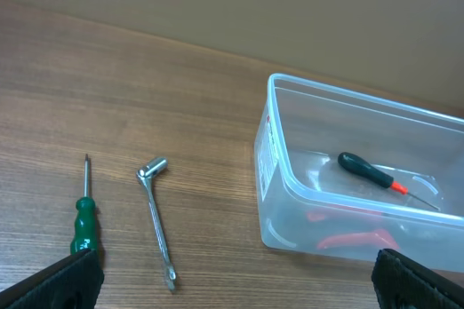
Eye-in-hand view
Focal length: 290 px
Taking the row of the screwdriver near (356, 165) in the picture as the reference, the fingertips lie below it.
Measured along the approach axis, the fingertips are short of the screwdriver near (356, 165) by 273 mm.
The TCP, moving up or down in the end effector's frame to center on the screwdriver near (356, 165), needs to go 103 mm down.
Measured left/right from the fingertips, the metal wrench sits 93 mm left.
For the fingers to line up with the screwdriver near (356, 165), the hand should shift 157 mm right.
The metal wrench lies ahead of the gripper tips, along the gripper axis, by 190 mm.
